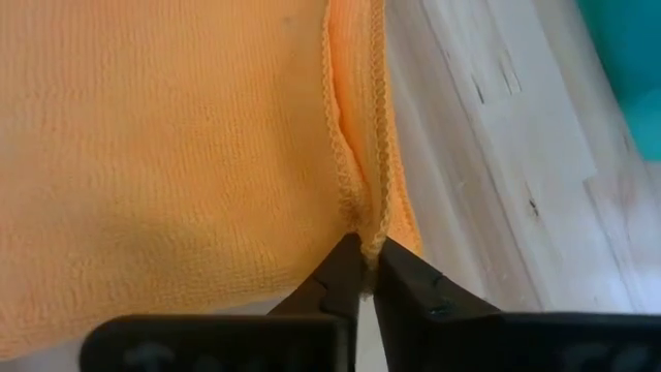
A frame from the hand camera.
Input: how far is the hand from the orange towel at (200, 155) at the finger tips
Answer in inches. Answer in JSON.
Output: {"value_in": 2.8}
